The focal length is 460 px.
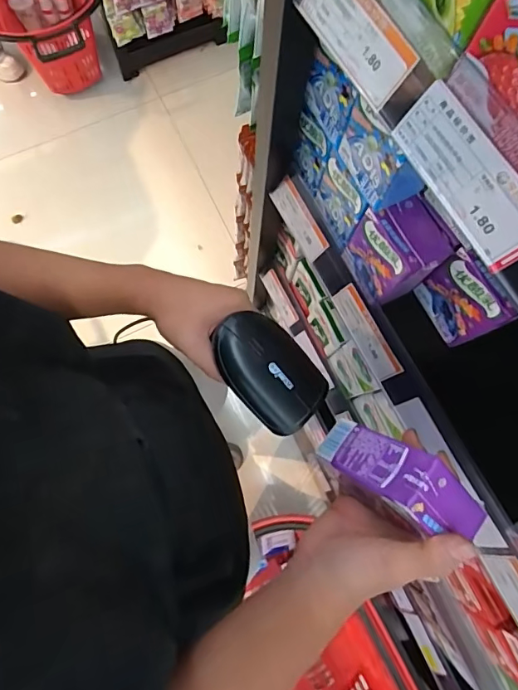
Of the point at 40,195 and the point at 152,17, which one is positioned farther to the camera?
the point at 40,195

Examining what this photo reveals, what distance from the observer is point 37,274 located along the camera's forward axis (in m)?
0.367

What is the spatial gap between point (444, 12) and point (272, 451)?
1310 millimetres

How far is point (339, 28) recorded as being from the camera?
255mm

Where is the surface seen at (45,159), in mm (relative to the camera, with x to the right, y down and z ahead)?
(-843, -733, 1637)

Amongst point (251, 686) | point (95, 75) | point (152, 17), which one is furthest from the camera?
point (95, 75)

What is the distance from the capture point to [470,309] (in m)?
0.407

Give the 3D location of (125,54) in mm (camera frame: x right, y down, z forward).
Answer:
(-524, -1146, 1598)

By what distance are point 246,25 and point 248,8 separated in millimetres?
17

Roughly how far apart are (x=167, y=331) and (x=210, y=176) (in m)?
1.478

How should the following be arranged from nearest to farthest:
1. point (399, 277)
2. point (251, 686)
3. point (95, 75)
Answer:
1. point (251, 686)
2. point (399, 277)
3. point (95, 75)

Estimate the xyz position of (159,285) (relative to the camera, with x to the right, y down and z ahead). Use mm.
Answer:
(-90, -56, 400)

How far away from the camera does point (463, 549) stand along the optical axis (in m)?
0.331

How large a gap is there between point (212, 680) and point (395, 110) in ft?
1.262

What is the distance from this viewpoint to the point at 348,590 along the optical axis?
1.189 ft

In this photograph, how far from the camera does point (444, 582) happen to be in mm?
681

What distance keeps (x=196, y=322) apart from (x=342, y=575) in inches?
8.29

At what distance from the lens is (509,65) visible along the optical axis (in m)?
0.195

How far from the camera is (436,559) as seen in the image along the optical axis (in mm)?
336

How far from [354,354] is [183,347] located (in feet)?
0.873

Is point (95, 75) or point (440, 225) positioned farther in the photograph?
point (95, 75)

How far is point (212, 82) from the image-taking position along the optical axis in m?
1.660
